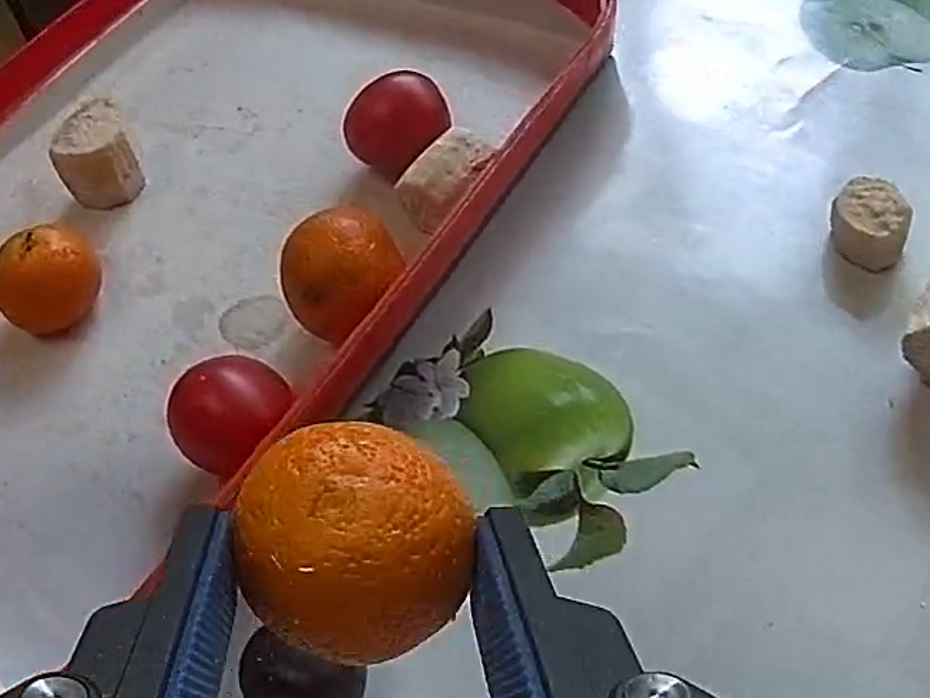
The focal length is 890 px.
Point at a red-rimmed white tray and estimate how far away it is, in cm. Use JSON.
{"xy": [240, 37], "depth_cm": 36.3}
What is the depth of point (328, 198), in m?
0.288
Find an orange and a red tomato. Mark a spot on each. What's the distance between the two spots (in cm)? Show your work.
Orange: at (351, 522), depth ≈ 11.6 cm
Red tomato: at (232, 400), depth ≈ 21.2 cm
Offset in the image plane ≈ 2.9 cm
Depth offset = 21.2 − 11.6 = 9.6 cm
Straight-line distance = √(offset in the image plane² + depth offset²) = √(2.9² + 9.6²) = 10.0 cm
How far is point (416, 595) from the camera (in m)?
0.114
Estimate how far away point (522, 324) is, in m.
0.246
